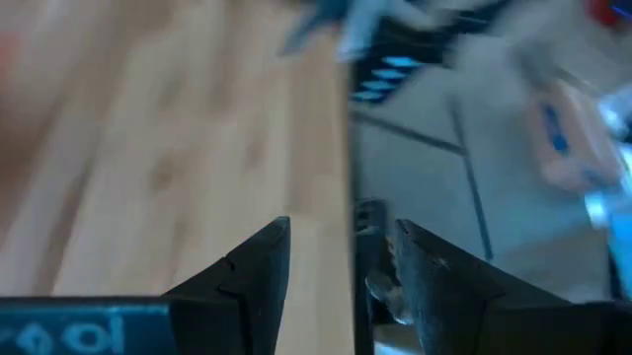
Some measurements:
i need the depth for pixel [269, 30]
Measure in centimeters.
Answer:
approximately 48.3 cm
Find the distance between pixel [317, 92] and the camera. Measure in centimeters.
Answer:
approximately 49.1 cm
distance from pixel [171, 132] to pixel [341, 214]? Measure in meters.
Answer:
approximately 0.236 m
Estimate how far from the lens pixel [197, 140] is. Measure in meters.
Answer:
approximately 0.375 m
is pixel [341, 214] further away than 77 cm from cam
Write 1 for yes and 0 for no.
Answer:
0
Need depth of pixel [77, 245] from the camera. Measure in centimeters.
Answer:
approximately 28.8 cm
